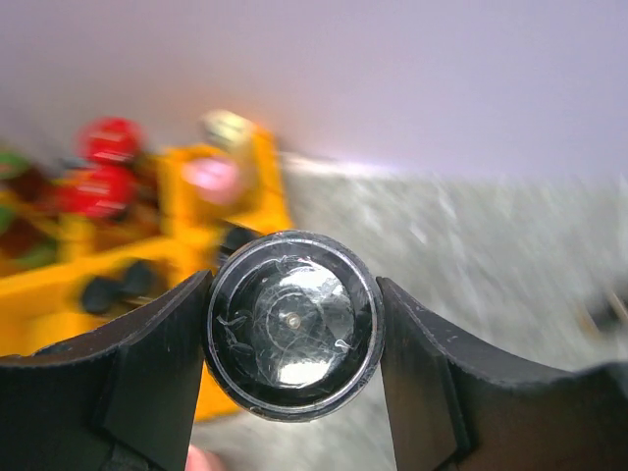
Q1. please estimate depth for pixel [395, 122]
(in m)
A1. Close to 0.471 m.

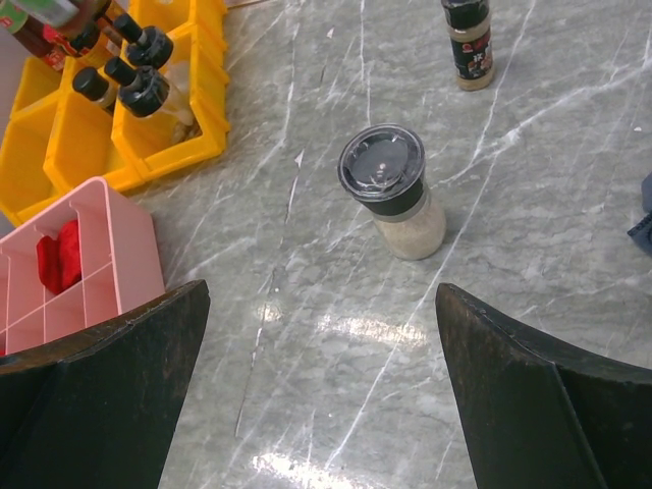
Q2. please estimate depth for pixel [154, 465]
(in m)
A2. Close to 0.108 m.

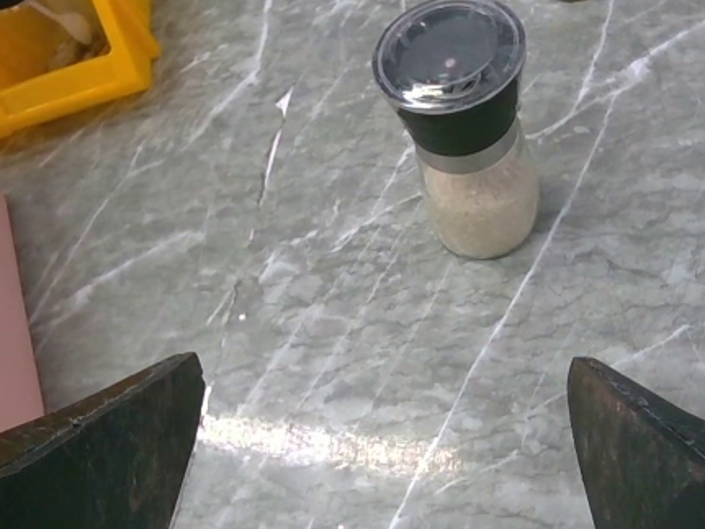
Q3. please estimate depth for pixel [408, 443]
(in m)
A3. Close to 0.325 m.

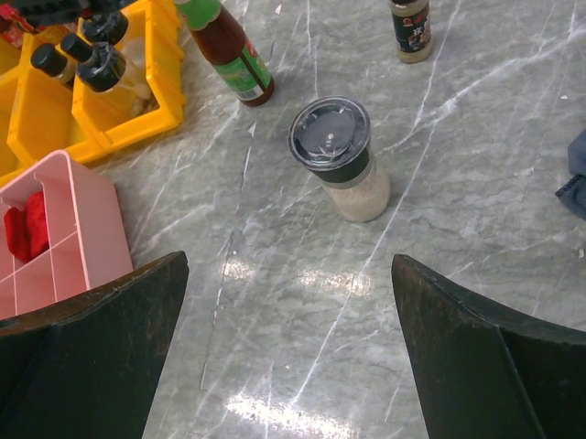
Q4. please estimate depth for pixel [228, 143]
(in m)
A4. Close to 0.466 m.

